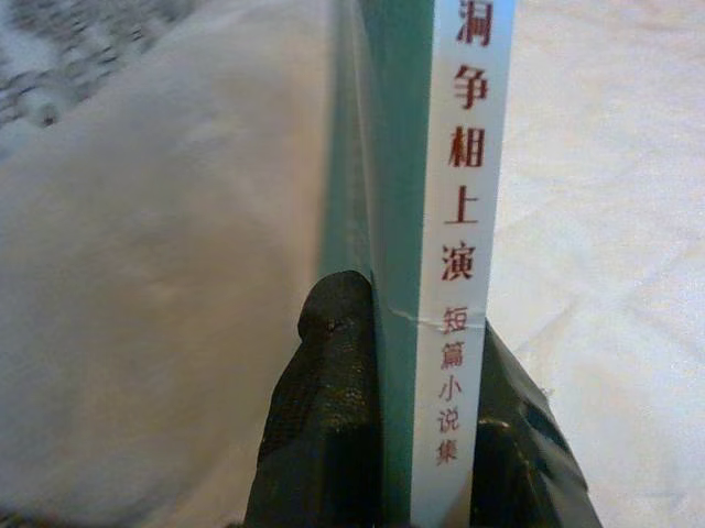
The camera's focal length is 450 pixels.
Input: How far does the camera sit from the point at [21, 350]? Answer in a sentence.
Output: The point at [21, 350] sits 13.1 cm from the camera.
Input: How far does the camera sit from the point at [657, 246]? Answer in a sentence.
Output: The point at [657, 246] sits 33.0 cm from the camera.
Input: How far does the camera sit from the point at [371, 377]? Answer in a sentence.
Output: The point at [371, 377] sits 6.5 cm from the camera.
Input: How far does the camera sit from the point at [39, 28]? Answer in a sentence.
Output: The point at [39, 28] sits 25.4 cm from the camera.
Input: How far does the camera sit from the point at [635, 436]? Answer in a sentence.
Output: The point at [635, 436] sits 24.4 cm from the camera.
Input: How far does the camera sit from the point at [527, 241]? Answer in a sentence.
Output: The point at [527, 241] sits 35.4 cm from the camera.
